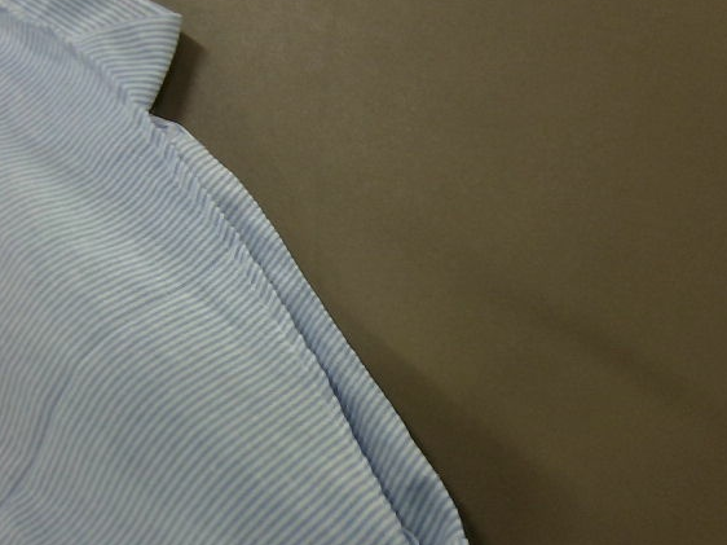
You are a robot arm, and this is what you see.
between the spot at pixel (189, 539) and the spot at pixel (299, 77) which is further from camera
the spot at pixel (299, 77)
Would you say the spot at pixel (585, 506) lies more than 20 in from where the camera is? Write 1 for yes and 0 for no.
0
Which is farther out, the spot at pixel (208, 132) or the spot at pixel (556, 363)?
the spot at pixel (208, 132)
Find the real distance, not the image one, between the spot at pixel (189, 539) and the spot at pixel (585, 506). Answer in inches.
4.4 in
